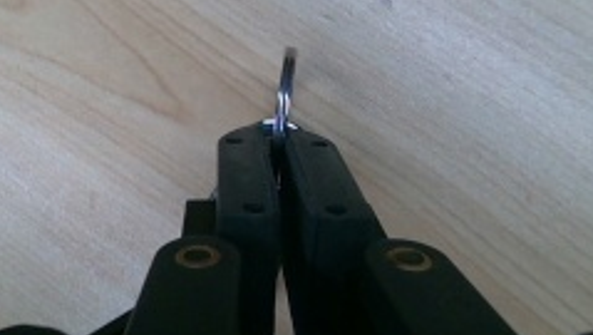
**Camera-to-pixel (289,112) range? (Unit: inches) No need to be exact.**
5 in

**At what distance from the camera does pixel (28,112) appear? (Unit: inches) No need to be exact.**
5 in

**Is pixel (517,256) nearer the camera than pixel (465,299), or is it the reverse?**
pixel (465,299)

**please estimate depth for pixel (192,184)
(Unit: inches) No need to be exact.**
5 in

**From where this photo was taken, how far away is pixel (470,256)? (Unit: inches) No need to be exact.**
5 in

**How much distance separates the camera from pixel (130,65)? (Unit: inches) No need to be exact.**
5 in

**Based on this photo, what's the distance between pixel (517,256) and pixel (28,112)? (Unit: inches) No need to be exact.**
5 in

